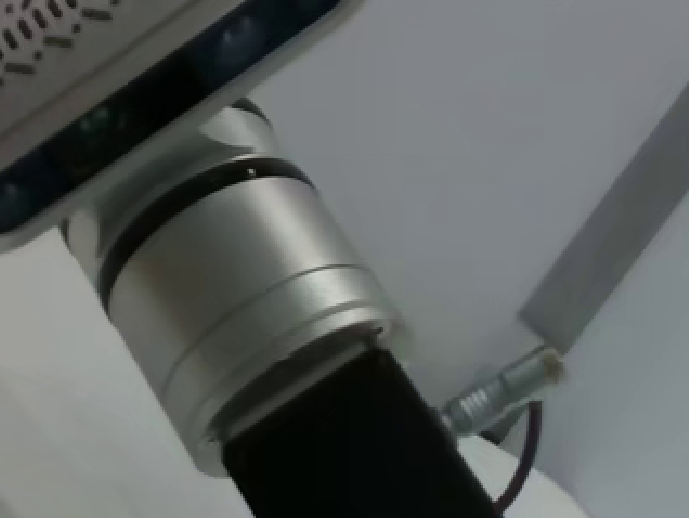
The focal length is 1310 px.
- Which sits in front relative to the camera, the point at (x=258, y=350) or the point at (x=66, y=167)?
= point at (x=66, y=167)
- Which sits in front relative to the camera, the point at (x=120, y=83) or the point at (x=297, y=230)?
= point at (x=120, y=83)
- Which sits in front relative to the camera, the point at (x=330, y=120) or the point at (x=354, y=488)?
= point at (x=354, y=488)
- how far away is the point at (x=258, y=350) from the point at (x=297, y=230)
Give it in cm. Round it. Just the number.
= 3
